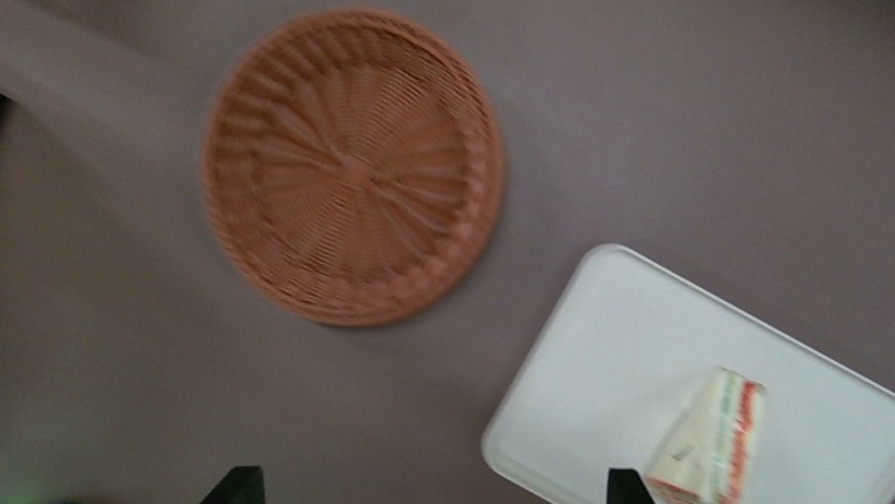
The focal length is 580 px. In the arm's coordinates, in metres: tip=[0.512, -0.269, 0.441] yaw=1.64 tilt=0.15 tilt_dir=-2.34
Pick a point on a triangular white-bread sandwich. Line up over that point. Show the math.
Triangular white-bread sandwich: pixel (700, 467)
Where the gripper would land: (512, 316)
Gap right in the picture ≈ 0.171 m
Gap up in the picture ≈ -0.131 m
Picture right, in the arm's axes = (cos(yaw), sin(yaw)) = (cos(1.64), sin(1.64)) = (-0.069, 0.998)
Picture up, in the arm's axes = (-sin(yaw), cos(yaw)) = (-0.998, -0.069)
Move = gap right × picture right + gap up × picture up = 0.171 × (-0.069, 0.998) + (-0.131) × (-0.998, -0.069) = (0.119, 0.180) m
Goal = tip + move = (0.512, -0.269) + (0.119, 0.180) = (0.631, -0.089) m
Length of the move = √(0.119² + 0.180²) = 0.216 m
Lined up before the move (within 0.02 m)? 0.216 ≥ 0.02, so no
